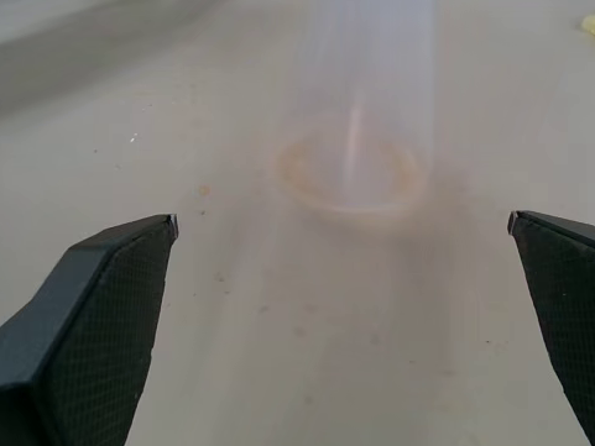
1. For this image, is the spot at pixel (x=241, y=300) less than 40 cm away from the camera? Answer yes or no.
Yes
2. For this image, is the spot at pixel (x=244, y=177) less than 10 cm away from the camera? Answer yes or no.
No
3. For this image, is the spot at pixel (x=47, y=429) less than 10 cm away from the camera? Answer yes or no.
Yes
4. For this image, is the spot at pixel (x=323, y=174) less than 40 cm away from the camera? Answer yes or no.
Yes
